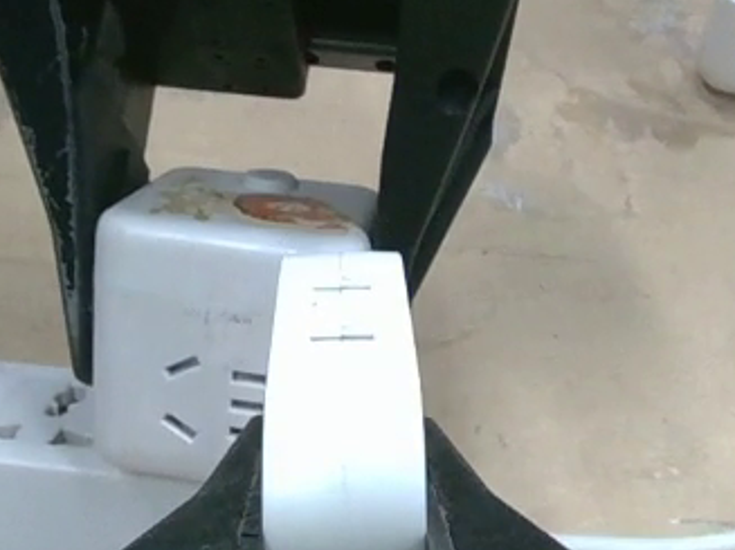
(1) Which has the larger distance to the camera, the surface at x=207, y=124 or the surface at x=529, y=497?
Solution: the surface at x=207, y=124
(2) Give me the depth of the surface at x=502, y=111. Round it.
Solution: 40cm
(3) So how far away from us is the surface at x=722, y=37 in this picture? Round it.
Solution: 39cm
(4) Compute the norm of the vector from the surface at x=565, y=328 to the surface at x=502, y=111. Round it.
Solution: 12cm
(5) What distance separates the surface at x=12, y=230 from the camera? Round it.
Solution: 35cm
